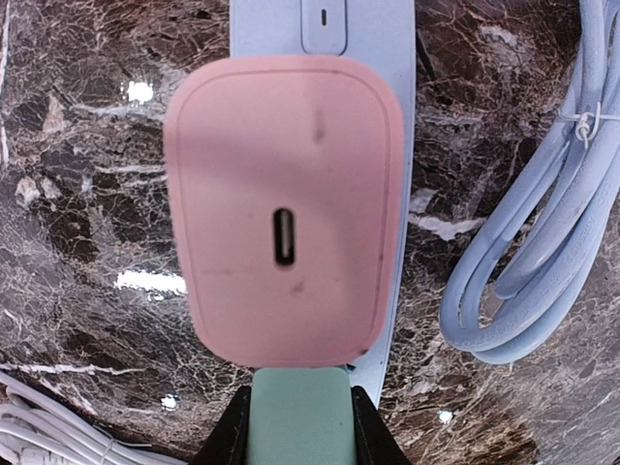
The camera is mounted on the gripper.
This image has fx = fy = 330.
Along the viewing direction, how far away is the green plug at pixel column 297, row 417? The distance between the lens and the green plug at pixel column 297, row 417 is 0.071 m.
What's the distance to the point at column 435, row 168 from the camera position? Relative to the camera, the point at column 435, row 168 sits at a depth of 0.105 m.
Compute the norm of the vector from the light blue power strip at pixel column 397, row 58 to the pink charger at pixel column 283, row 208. The segment joining the light blue power strip at pixel column 397, row 58 and the pink charger at pixel column 283, row 208 has a length of 0.054 m.
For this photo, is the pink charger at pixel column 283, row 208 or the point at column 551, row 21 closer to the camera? Between the pink charger at pixel column 283, row 208 and the point at column 551, row 21, the one that comes first in depth is the pink charger at pixel column 283, row 208.
